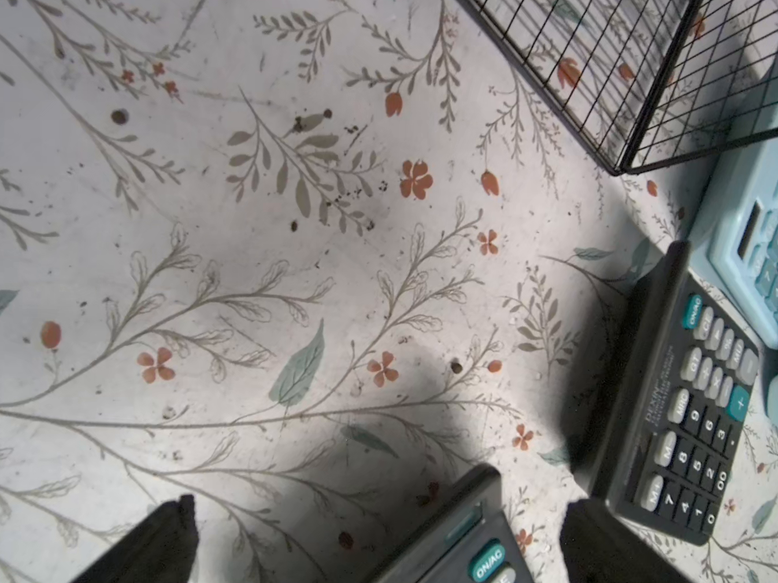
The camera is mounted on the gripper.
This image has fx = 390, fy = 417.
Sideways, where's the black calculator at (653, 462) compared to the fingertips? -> 14.0 centimetres to the right, approximately.
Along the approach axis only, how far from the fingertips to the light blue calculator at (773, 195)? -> Still 16.1 centimetres.
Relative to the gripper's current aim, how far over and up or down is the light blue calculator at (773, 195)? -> Move 22.9 centimetres to the right and 3.8 centimetres up.
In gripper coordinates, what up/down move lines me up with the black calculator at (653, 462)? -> For the arm to point straight at the black calculator at (653, 462), its up/down shift in the gripper's frame is 6.7 centimetres down.
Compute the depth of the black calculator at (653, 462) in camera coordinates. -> That's 19.4 centimetres.
